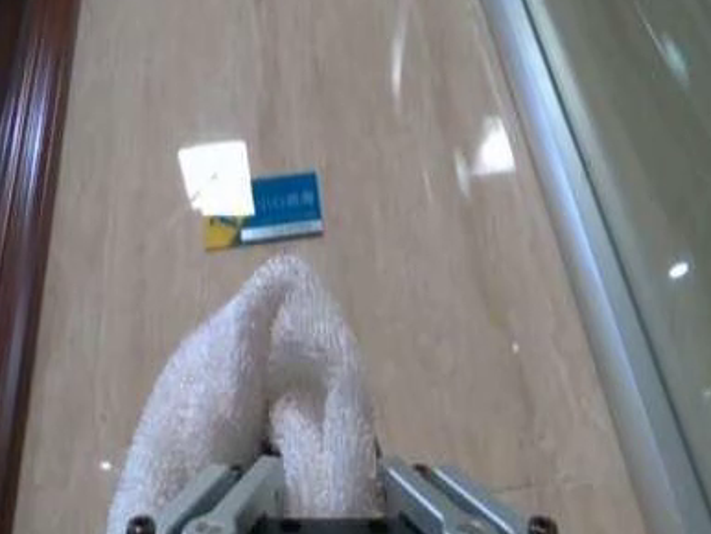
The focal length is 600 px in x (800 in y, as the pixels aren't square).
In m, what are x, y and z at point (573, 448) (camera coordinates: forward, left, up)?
(0.519, -0.180, -0.113)

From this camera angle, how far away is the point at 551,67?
0.664 meters

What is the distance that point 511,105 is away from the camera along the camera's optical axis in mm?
691

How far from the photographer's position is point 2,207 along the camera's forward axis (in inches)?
22.16

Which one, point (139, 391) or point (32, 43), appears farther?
point (32, 43)

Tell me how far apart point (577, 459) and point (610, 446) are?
0.099 ft

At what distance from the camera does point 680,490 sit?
1.542ft

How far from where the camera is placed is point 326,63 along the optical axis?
0.706m

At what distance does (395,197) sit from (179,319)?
0.237 meters

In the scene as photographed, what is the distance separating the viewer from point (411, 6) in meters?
0.756

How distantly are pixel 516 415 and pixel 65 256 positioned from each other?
442 mm

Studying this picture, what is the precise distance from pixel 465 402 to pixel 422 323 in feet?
0.220

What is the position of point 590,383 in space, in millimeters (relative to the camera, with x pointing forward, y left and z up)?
(547, -203, -76)

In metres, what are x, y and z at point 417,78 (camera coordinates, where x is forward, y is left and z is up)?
(0.703, -0.070, 0.165)

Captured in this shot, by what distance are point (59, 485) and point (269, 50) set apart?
43.1 centimetres

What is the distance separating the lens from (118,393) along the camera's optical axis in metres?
0.512

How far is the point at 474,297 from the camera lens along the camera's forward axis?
22.77 inches

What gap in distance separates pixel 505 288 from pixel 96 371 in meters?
0.386

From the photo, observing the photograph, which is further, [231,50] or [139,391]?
[231,50]

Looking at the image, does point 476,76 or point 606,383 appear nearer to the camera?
point 606,383

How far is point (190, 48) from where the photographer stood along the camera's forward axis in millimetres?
703
